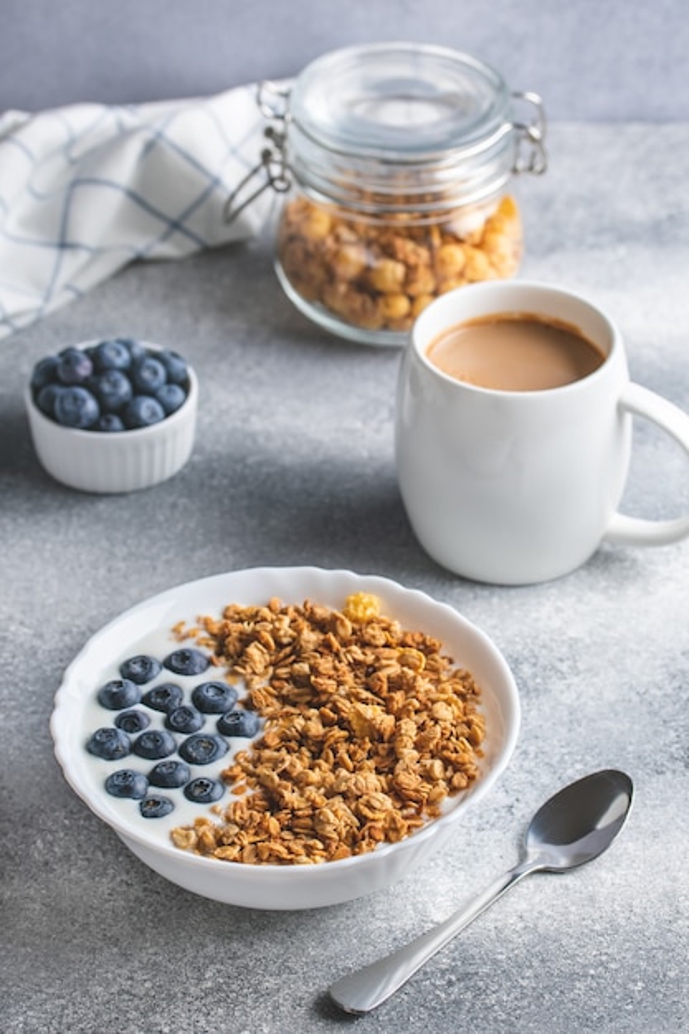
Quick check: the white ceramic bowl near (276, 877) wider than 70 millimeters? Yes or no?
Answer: Yes.
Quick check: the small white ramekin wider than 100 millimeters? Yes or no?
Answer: No.
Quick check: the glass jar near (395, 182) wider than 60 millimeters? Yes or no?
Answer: Yes.
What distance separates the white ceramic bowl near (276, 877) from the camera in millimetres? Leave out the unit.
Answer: 762
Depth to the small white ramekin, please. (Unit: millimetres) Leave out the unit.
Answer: 952
